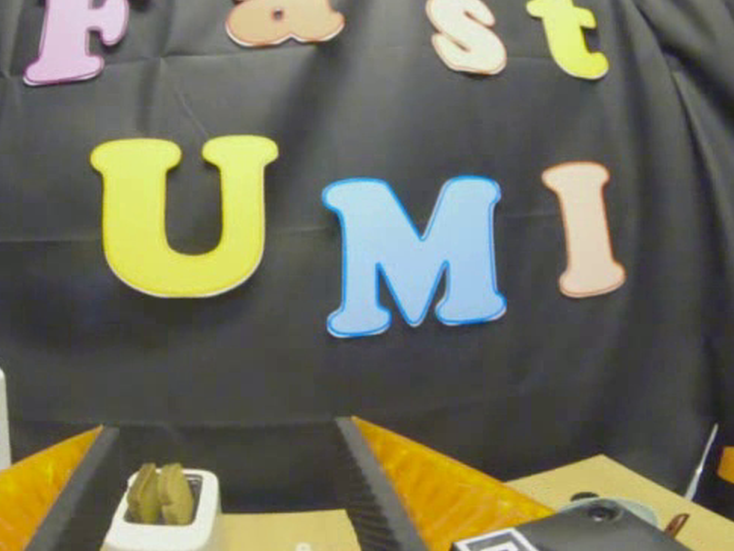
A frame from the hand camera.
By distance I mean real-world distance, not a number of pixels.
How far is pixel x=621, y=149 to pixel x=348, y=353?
Approx. 82.4 cm

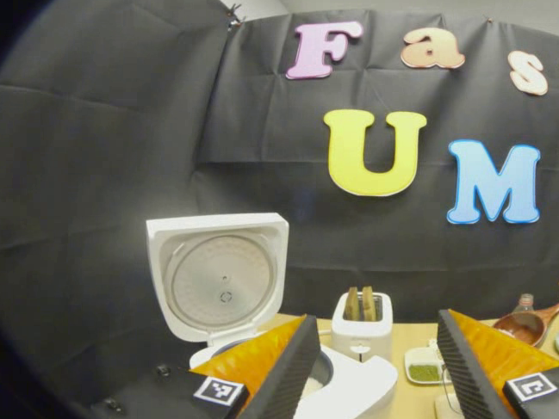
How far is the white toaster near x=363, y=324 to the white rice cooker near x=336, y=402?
Approx. 27.6 cm

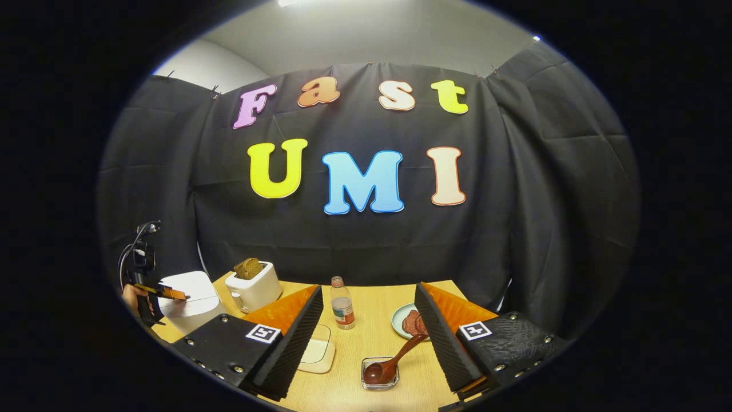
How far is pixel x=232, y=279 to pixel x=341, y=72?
Approx. 120.5 cm

